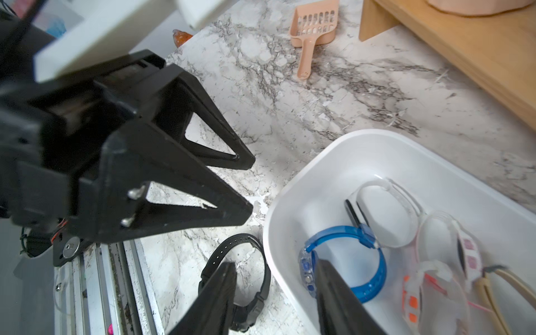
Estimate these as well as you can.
**How far to the left or right of where the gripper is pointing is the black watch at (x=215, y=257) (centimetres)?**
Left: 6.3 cm

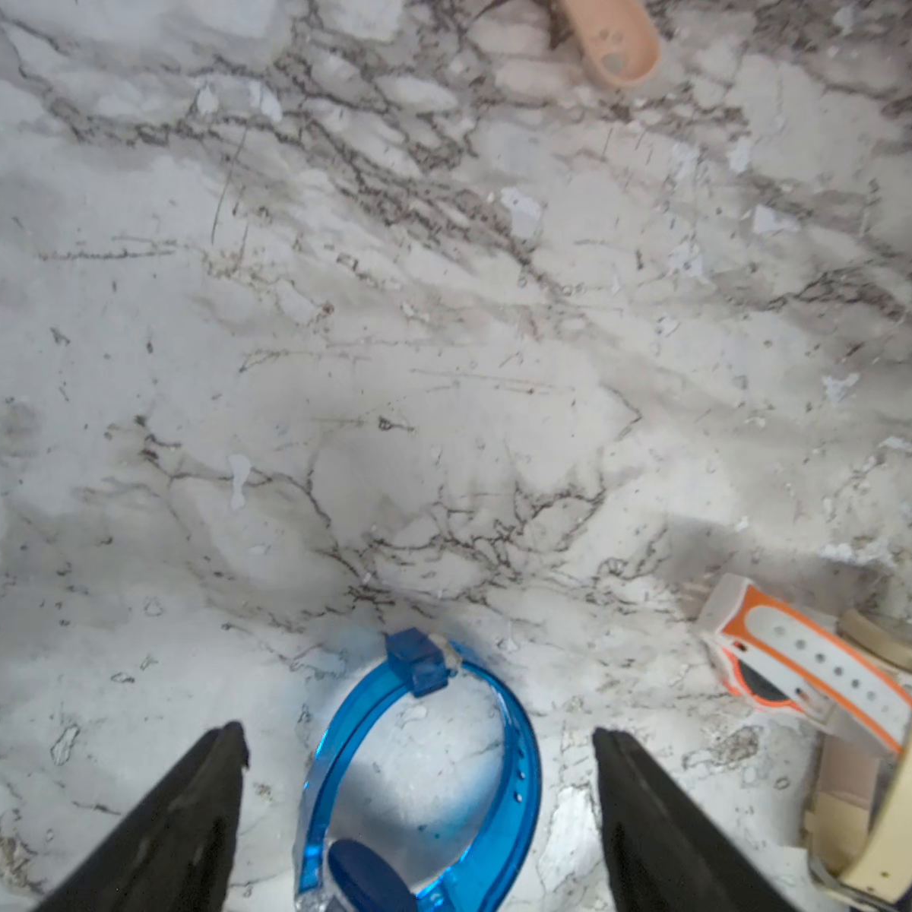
**How far to the left or right of where the gripper is pointing is the translucent blue watch at (x=516, y=756) (centimetres)?**
Right: 3.1 cm

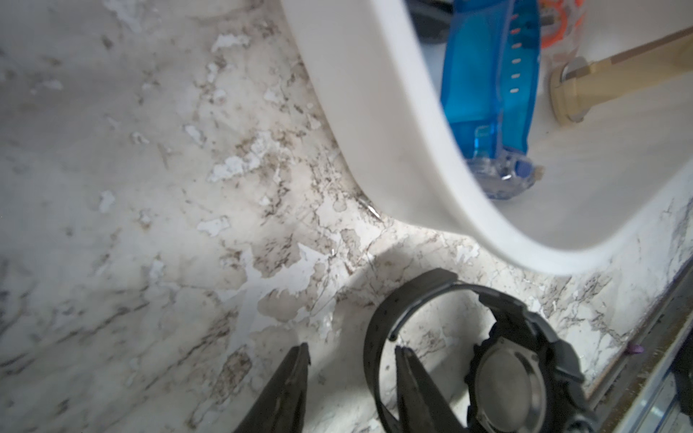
**How far to the left or right of where the gripper is pointing is the black wristwatch at (x=506, y=375) (centimetres)?**
Right: 7.0 cm

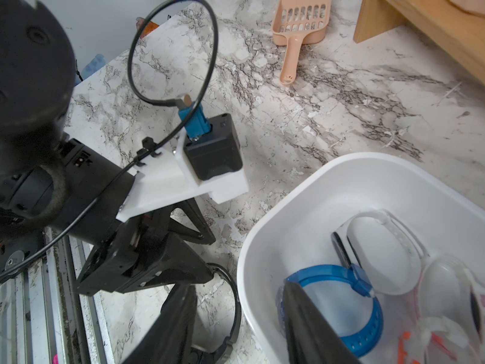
**How far to the left or right of where the gripper is pointing is the translucent blue watch at (x=334, y=302) (centimetres)?**
Right: 9.0 cm

